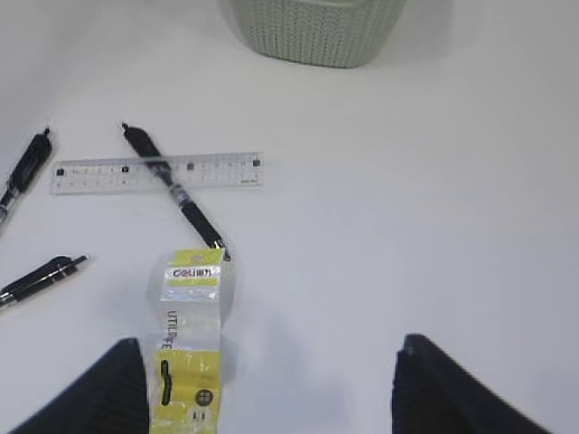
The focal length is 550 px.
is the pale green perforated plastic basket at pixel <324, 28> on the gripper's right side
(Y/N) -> Y
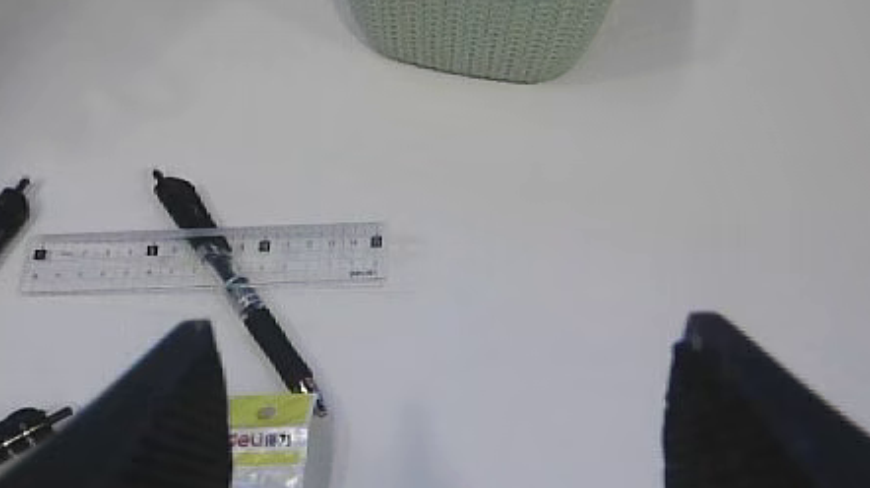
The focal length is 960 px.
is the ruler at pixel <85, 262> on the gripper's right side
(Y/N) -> N
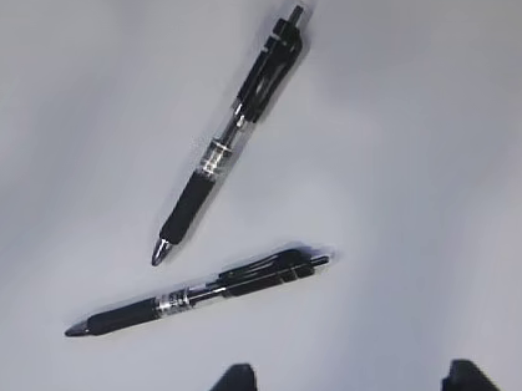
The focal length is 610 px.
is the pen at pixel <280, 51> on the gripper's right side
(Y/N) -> N
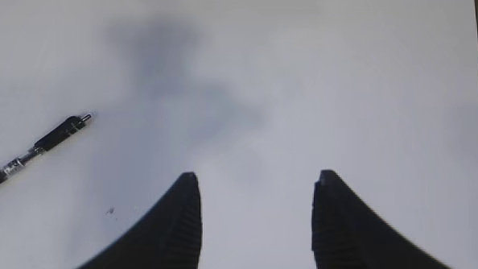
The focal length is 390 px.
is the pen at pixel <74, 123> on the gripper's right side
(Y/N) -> N
